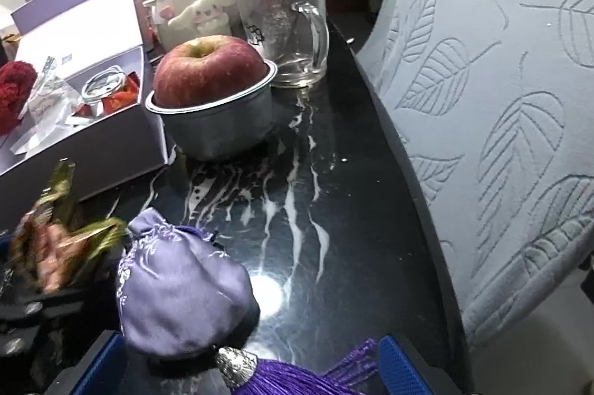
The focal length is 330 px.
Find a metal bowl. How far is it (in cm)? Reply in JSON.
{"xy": [217, 130], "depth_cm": 20.1}
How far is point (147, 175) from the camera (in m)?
0.246
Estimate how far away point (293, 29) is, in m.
0.237
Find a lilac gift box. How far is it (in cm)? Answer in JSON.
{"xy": [82, 23], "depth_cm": 37.6}
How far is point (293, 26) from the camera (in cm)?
23.5
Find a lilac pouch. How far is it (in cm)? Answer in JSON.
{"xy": [181, 294], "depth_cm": 13.1}
